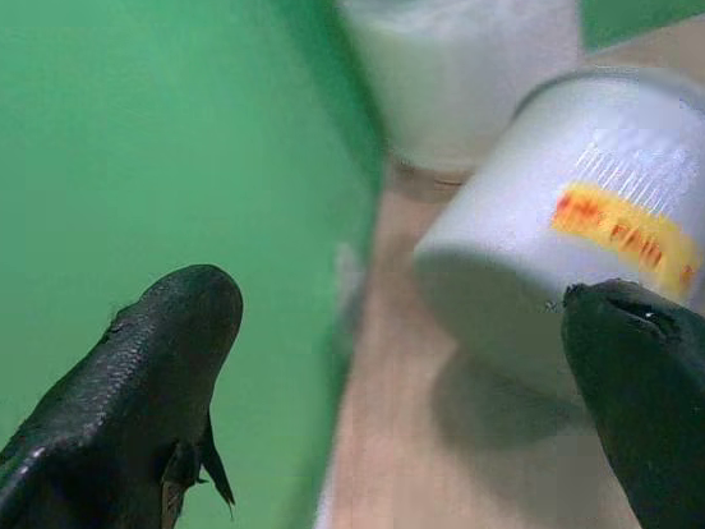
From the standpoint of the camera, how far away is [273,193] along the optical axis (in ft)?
0.686

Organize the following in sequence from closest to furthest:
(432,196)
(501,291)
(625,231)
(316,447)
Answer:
(625,231) → (501,291) → (316,447) → (432,196)

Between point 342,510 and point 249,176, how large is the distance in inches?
5.21

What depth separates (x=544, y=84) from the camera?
0.594 ft

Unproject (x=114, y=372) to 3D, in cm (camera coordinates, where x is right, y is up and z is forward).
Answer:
(-2.9, -1.3, 6.4)

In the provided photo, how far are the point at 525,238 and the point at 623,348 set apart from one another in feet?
0.224

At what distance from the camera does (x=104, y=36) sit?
14.6 centimetres

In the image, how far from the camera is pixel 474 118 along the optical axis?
0.809 feet

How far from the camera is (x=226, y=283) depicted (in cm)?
9.4

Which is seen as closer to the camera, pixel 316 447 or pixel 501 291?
pixel 501 291

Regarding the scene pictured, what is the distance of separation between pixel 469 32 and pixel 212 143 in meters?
0.120

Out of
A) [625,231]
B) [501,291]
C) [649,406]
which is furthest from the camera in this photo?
[501,291]

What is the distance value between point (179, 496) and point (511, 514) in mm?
138

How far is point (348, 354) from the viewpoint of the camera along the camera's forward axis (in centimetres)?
24.0

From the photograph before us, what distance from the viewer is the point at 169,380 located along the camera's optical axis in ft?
0.232

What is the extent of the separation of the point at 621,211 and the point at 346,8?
16.3 centimetres

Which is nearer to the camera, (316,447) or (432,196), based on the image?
(316,447)

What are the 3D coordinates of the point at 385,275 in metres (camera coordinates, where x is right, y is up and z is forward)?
(0.017, -0.005, 0.265)

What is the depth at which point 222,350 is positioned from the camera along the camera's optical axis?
92 millimetres

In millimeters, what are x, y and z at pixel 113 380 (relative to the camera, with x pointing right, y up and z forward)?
(-29, -14, 63)

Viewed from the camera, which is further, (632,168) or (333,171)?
(333,171)

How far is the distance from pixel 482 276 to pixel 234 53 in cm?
12.7

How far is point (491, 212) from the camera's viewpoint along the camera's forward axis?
0.507 feet
